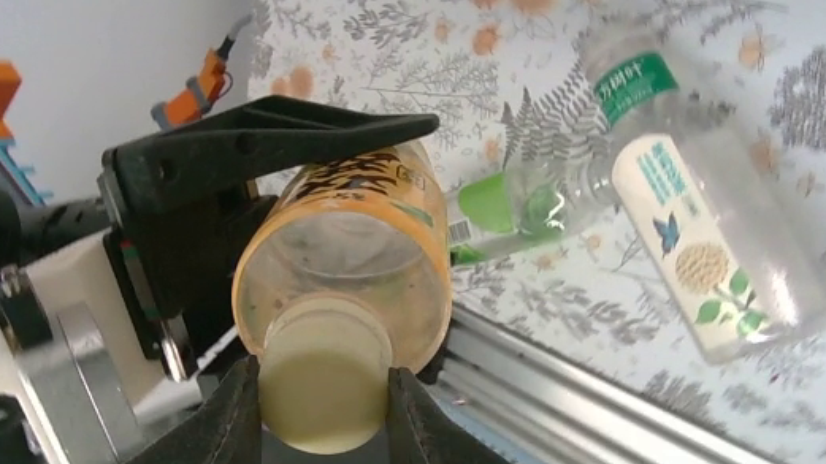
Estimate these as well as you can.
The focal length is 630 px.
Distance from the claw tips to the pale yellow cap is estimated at 1.6 cm.
